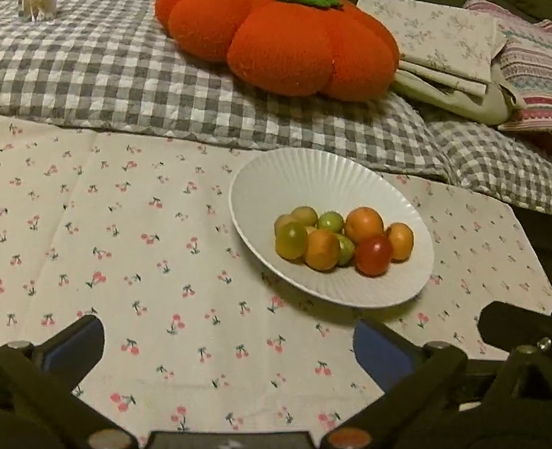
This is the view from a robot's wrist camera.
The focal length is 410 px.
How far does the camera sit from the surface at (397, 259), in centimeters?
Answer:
40.0
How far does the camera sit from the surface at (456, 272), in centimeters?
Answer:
45.9
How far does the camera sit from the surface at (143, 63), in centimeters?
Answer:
47.8
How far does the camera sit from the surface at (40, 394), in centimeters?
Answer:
6.7
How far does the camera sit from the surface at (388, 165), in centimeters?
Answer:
54.4
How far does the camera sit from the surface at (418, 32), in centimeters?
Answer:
71.7
